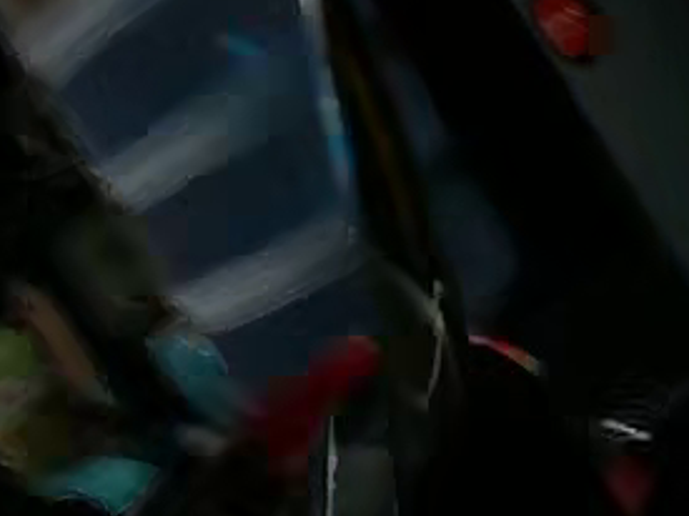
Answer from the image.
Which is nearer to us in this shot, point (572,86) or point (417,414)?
point (417,414)
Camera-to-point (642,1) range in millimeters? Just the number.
427
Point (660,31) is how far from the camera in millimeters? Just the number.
430
